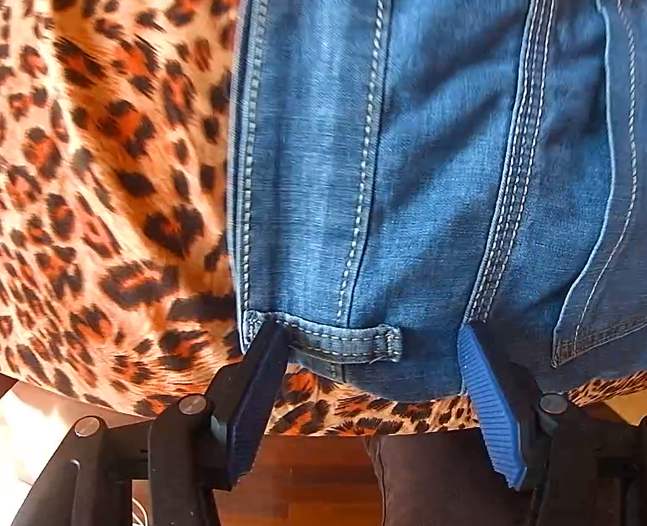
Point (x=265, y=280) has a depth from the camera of 5 inches.
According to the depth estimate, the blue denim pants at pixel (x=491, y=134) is 4 inches from the camera.
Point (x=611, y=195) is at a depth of 4 inches.
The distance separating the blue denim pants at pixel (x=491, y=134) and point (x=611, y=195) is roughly 2 inches.
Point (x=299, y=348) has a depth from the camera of 5 inches.
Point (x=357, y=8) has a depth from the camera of 4 inches.
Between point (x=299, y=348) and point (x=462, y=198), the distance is 3 inches.
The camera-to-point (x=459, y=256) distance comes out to 5 inches.
